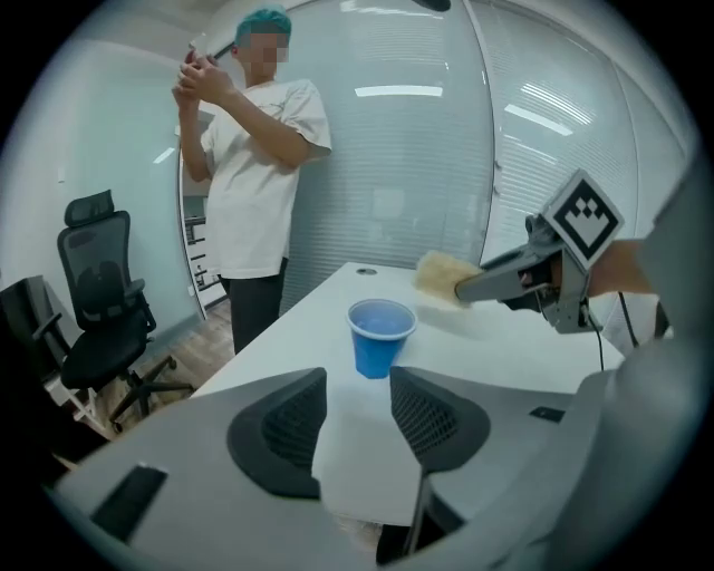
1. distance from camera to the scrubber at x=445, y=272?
About 19.0cm
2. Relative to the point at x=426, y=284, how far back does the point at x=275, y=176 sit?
About 17.9cm
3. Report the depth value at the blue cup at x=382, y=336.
About 14.2cm
